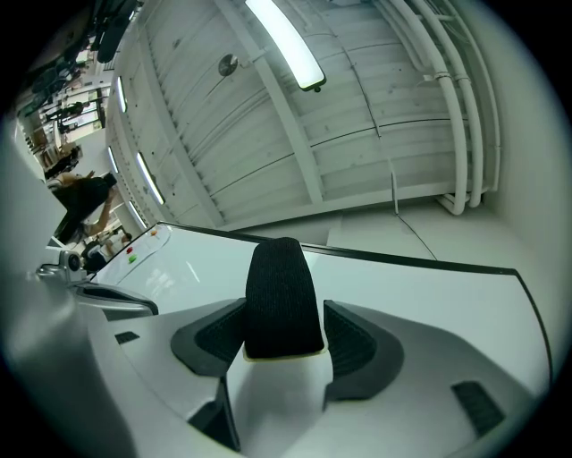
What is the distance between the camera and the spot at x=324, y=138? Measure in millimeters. That's 1040 mm.
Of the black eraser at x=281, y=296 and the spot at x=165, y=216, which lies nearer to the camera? The black eraser at x=281, y=296 is nearer the lens.
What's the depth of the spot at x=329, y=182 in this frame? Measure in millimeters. Somewhere near 1258 mm.
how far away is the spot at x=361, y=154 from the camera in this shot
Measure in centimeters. I'd estimate 100 cm.
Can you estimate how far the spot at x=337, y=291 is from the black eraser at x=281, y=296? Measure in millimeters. The distance is about 102 mm.
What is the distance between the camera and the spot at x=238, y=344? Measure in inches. Around 3 in.
